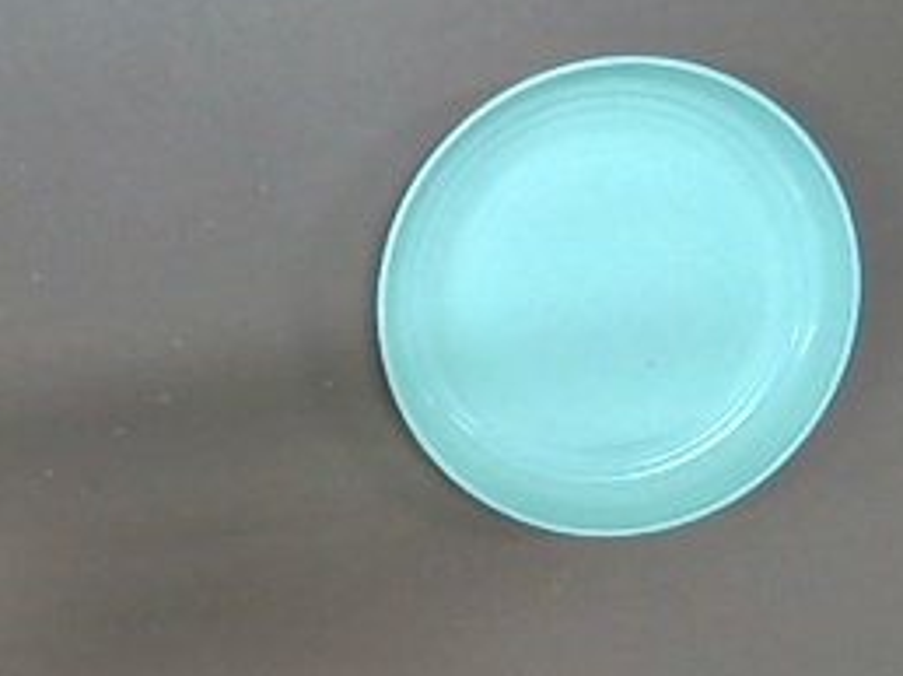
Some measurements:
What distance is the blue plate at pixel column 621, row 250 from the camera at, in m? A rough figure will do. around 0.57 m
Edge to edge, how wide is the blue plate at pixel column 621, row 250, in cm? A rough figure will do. around 20 cm
